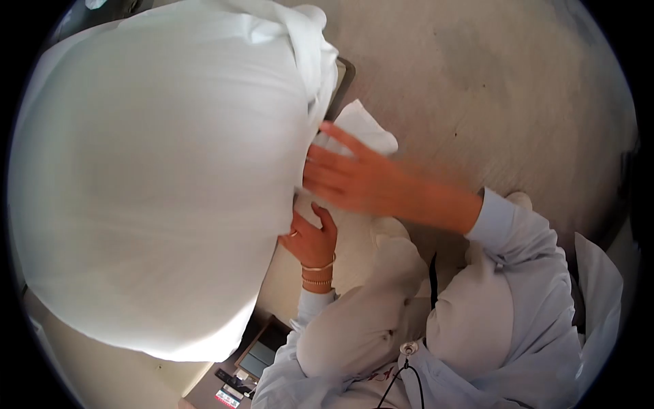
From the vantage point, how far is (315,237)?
1.003ft

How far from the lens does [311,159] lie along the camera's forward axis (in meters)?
0.213

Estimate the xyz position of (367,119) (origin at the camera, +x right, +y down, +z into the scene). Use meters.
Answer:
(0.049, -0.102, 0.247)

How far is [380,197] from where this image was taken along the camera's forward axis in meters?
0.219

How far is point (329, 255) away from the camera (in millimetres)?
342

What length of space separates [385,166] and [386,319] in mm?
256

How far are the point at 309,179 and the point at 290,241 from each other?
0.125 metres

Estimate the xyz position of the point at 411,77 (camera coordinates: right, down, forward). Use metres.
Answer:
(0.183, -0.269, 0.372)

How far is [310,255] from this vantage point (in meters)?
0.317

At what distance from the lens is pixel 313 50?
5.80 inches

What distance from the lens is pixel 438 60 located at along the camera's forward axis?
323 millimetres

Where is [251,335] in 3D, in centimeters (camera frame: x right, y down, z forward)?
(-53.5, 94.4, 116.9)

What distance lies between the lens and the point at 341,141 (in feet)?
0.663

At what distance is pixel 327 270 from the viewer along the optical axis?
1.180ft
